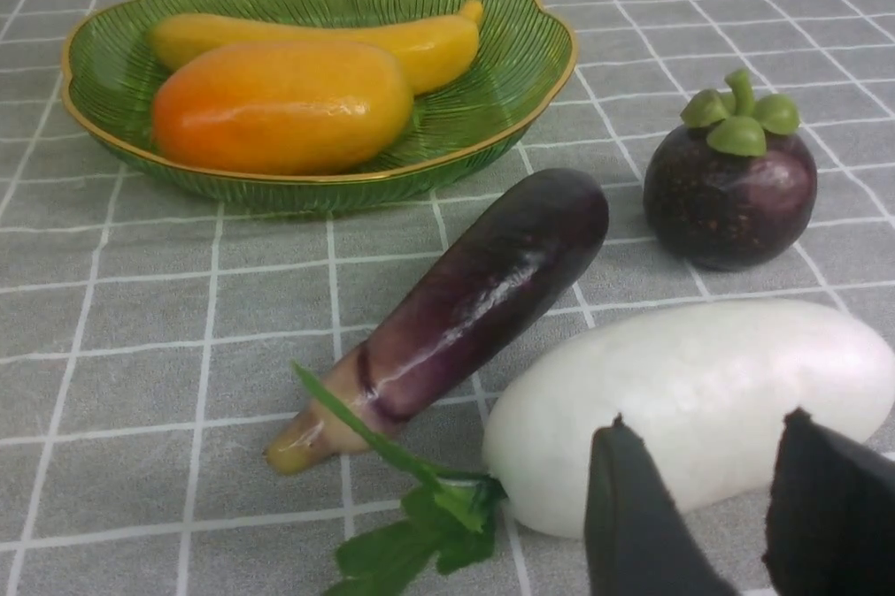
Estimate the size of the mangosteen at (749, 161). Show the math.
Actual span ~ 7.0 cm
Endpoints: (684, 258), (791, 100)
Apparent span = sqrt((791 - 684)**2 + (258 - 100)**2) = 191 px
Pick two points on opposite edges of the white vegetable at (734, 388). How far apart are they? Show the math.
Actual span ~ 11.8 cm
Endpoints: (489, 471), (883, 339)
Apparent span = sqrt((883 - 489)**2 + (471 - 339)**2) = 416 px
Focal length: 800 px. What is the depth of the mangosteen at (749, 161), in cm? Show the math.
Depth = focal length * actual span / apparent span = 800 * 7.0 / 191 = 29.3 cm
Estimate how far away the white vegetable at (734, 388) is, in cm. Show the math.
Depth = focal length * actual span / apparent span = 800 * 11.8 / 416 = 22.7 cm
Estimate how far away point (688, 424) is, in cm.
21.0
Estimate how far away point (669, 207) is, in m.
0.32
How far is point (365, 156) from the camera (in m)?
0.37
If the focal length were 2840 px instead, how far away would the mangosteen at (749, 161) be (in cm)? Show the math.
Depth = focal length * actual span / apparent span = 2840 * 7.0 / 191 = 104.1 cm
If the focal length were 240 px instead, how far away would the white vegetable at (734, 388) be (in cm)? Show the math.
Depth = focal length * actual span / apparent span = 240 * 11.8 / 416 = 6.8 cm
